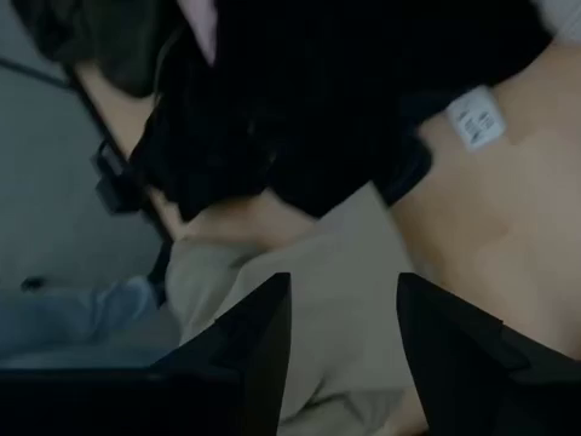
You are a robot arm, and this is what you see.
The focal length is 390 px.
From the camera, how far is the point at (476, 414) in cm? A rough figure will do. approximately 6 cm
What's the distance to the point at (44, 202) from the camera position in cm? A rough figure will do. approximately 189 cm
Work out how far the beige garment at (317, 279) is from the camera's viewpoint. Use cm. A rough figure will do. approximately 33 cm
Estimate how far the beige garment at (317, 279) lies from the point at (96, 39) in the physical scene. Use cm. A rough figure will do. approximately 38 cm
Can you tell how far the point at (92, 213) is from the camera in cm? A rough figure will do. approximately 176 cm
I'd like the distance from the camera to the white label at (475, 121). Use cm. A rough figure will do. approximately 36 cm
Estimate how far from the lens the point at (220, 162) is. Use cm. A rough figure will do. approximately 44 cm
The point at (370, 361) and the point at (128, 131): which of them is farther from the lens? the point at (128, 131)
